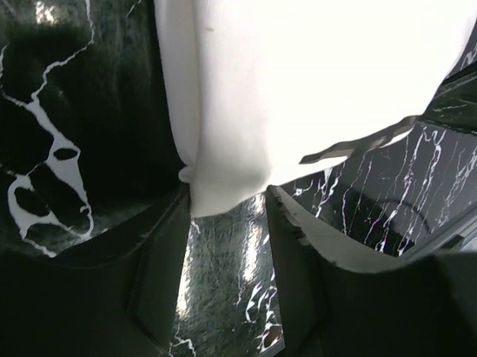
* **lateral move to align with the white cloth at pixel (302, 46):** 3 cm to the right
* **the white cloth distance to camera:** 14 cm
